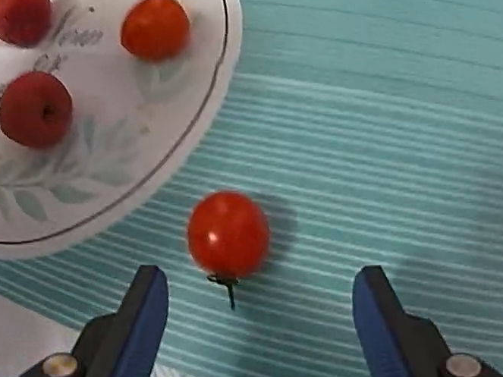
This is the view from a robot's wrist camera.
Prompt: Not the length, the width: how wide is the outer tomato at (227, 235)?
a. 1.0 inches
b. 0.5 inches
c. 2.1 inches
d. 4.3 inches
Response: a. 1.0 inches

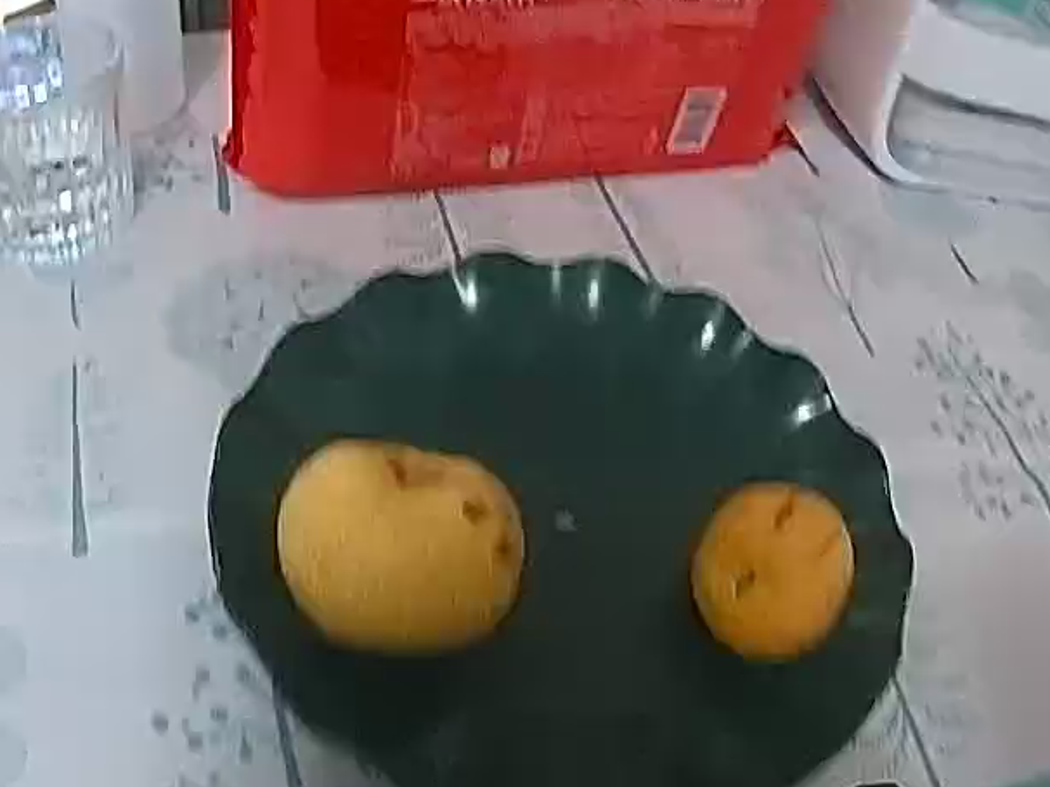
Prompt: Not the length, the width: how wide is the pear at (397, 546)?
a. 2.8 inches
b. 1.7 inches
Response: a. 2.8 inches

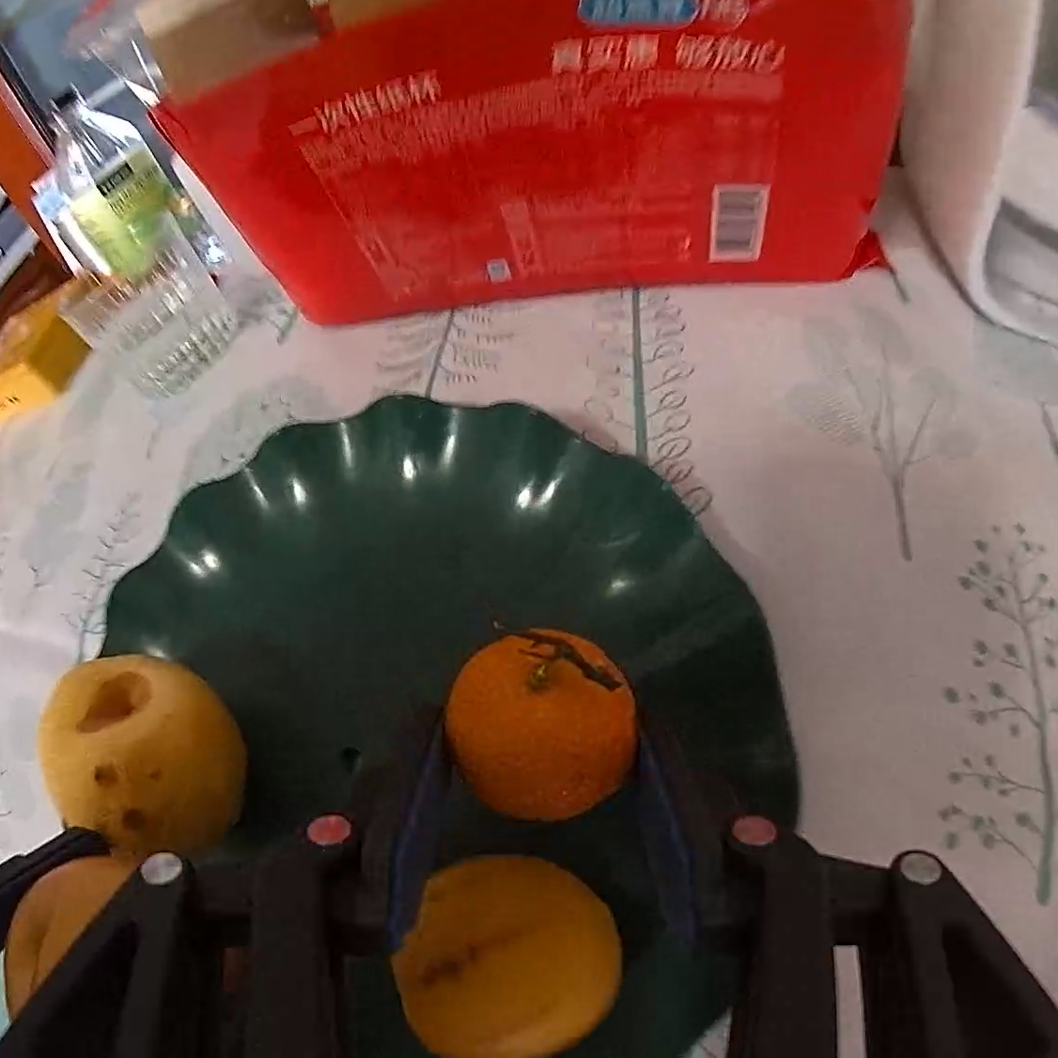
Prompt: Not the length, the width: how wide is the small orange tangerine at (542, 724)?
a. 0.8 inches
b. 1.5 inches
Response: b. 1.5 inches

